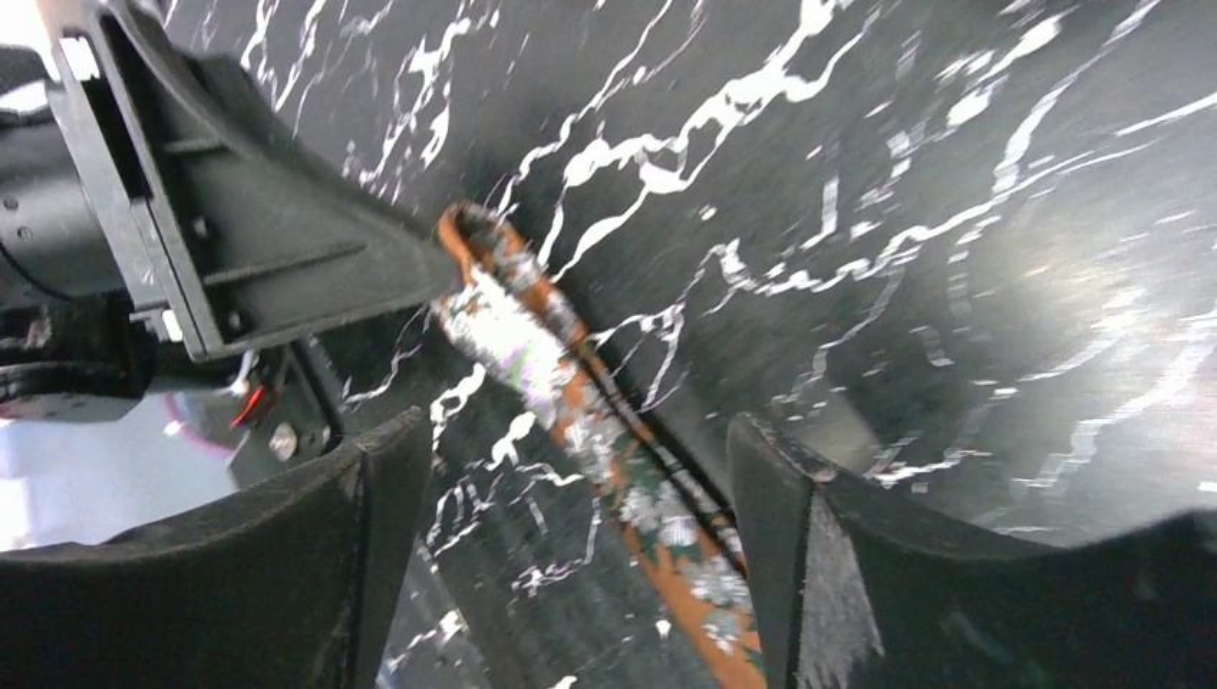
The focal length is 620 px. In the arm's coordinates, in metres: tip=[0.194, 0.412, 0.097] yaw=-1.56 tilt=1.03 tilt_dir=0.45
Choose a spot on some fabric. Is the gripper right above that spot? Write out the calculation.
Fabric: pixel (508, 322)
Where the gripper would land: (719, 403)
Offset right in the image ≈ -0.069 m
Offset up in the image ≈ 0.030 m
Image right, in the arm's axes = (cos(yaw), sin(yaw)) = (cos(-1.56), sin(-1.56)) = (0.011, -1.000)
Image up, in the arm's axes = (-sin(yaw), cos(yaw)) = (1.000, 0.011)
Move = offset right · image right + offset up · image up = -0.069 · (0.011, -1.000) + 0.030 · (1.000, 0.011) = (0.029, 0.069) m
Goal = tip + move = (0.194, 0.412) + (0.029, 0.069) = (0.223, 0.481) m
Distance to move = √(0.029² + 0.069²) = 0.075 m
Lined up (within 0.02 m)? 0.075 ≥ 0.02, so no
